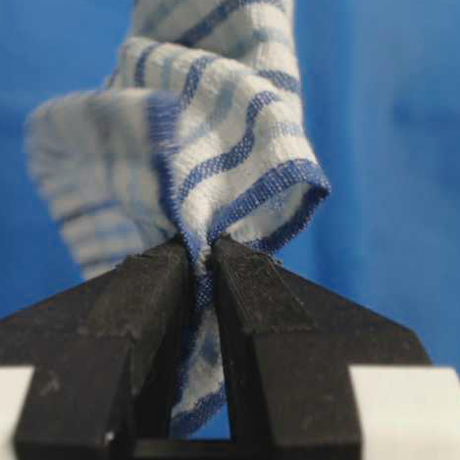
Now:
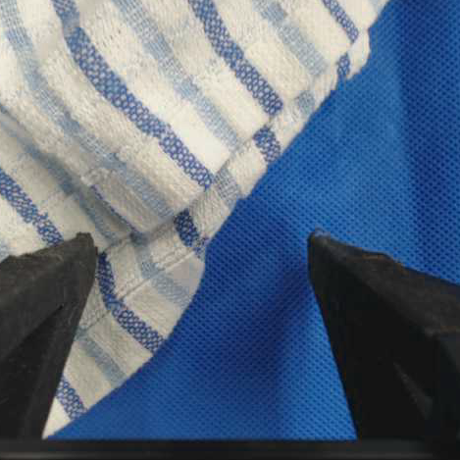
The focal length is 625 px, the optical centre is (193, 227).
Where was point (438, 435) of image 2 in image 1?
on the gripper
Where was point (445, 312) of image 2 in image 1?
on the gripper
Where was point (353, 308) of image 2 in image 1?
on the gripper
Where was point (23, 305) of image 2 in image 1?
on the gripper
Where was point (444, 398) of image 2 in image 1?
on the gripper
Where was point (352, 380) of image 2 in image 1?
on the gripper
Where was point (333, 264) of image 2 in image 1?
on the gripper
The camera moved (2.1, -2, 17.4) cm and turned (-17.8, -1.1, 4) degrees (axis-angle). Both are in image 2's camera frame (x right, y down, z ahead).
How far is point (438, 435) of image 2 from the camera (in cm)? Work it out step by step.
Match in image 1: it moves with the camera, so can't triangulate
Depth ≈ 9.1 cm
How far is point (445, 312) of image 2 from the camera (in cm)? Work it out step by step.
Match in image 1: it moves with the camera, so can't triangulate
Depth ≈ 10.1 cm
